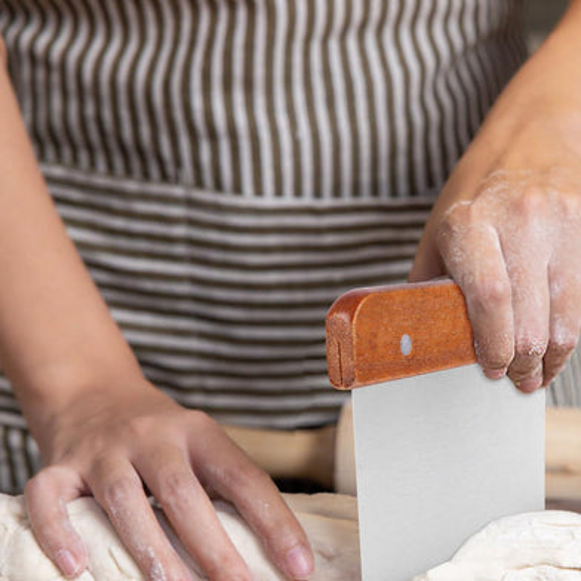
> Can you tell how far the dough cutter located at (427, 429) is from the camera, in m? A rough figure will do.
0.79
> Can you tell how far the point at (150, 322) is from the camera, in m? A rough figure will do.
1.04
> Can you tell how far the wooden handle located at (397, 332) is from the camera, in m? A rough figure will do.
0.74
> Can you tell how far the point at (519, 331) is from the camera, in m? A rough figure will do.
0.78
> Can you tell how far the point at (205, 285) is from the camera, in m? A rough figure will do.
1.03
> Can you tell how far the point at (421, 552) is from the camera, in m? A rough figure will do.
0.79
